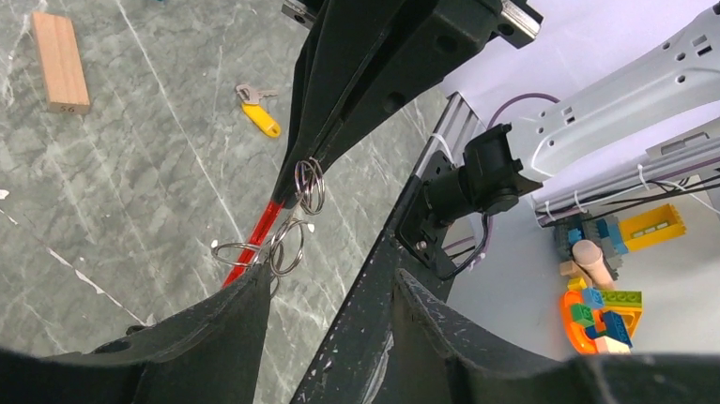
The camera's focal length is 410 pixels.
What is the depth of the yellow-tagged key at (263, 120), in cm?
41.0
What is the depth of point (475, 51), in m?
0.137
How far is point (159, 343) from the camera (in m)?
0.078
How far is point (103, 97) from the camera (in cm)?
32.0
